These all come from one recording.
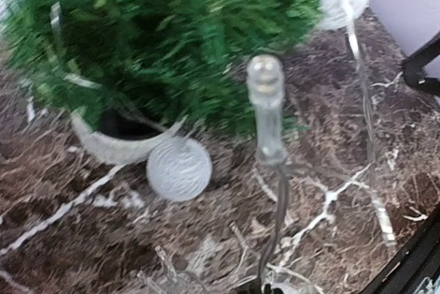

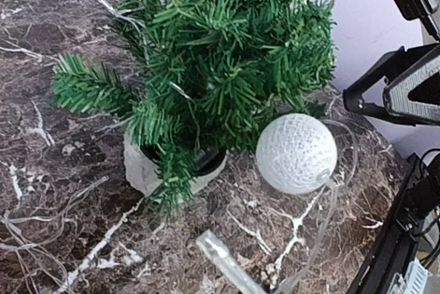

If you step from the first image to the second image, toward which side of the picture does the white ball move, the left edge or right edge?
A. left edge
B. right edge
B
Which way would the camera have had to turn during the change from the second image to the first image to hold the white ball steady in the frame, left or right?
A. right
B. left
B
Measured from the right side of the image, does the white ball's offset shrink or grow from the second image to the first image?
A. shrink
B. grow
B
